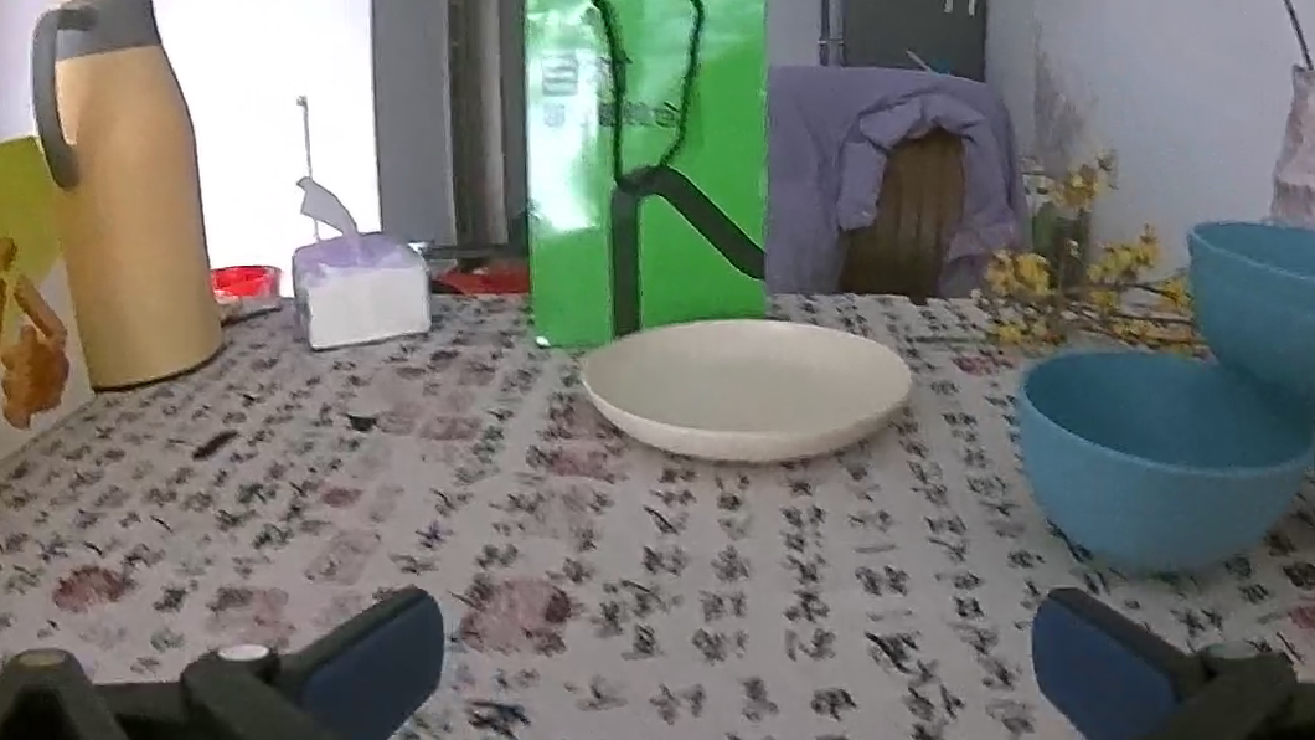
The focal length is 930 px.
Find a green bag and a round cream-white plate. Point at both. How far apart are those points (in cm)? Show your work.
Green bag: pixel (649, 159), depth ≈ 68.6 cm
Round cream-white plate: pixel (711, 389), depth ≈ 63.9 cm
Offset in the image plane ≈ 17.8 cm
Depth offset = 68.6 − 63.9 = 4.7 cm
Straight-line distance = √(offset in the image plane² + depth offset²) = √(17.8² + 4.7²) = 18.4 cm
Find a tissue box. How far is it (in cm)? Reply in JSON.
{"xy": [360, 288], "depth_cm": 71.4}
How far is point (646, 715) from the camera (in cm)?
33.2
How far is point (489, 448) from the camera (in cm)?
54.6
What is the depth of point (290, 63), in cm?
277.2
